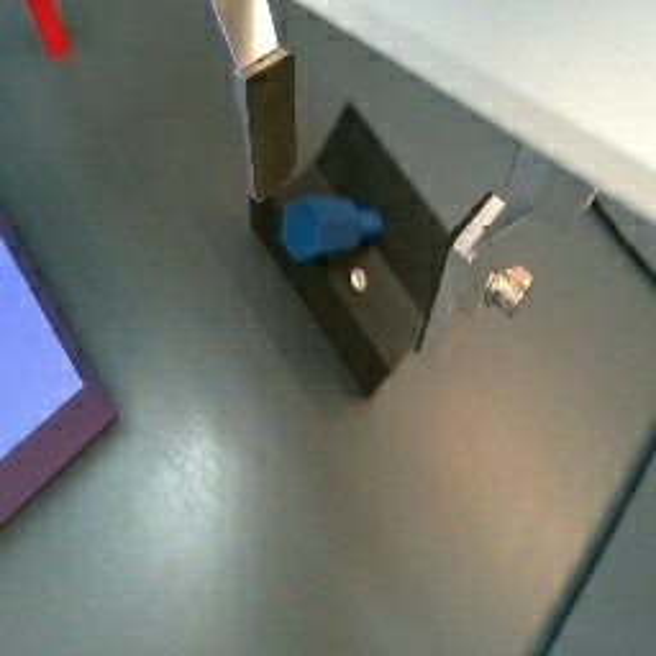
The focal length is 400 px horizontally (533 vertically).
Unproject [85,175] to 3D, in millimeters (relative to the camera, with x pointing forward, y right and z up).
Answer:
(264, -156, 77)

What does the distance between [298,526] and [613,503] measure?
210 millimetres

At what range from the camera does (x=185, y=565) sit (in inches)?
8.43

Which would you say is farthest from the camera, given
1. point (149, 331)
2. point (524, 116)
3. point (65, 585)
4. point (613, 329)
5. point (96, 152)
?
point (613, 329)

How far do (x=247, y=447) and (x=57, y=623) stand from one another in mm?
112

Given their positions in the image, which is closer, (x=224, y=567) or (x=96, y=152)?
(x=224, y=567)

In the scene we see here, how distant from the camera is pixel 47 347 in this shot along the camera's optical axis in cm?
18.0

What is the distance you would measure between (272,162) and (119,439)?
0.497ft

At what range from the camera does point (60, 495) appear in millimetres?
213

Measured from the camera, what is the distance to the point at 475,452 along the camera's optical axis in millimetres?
258

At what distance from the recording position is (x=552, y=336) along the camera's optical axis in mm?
291

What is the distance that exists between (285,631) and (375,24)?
216 millimetres

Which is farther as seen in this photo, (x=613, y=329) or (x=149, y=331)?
(x=613, y=329)

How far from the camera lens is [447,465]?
25.2cm

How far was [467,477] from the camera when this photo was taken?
0.252 metres

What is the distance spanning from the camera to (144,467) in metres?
0.223

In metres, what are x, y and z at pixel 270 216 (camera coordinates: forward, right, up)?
(0.242, -0.030, 0.052)

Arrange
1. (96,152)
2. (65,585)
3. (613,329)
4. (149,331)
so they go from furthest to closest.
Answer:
(613,329) → (96,152) → (149,331) → (65,585)

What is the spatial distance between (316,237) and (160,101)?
18.0 cm

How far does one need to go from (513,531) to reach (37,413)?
0.263m

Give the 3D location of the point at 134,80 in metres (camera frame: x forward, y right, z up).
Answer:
(0.290, -0.135, 0.137)

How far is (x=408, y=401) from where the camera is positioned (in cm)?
26.0

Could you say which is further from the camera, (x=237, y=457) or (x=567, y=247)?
(x=567, y=247)
